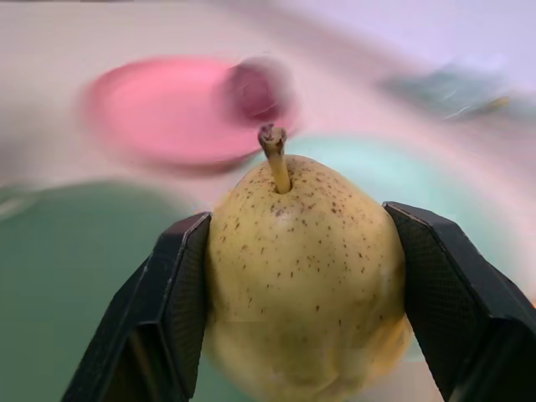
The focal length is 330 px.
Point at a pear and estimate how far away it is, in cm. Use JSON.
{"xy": [307, 322], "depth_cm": 7.1}
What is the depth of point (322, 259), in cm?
7.2
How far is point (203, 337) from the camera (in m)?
0.079
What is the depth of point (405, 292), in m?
0.083
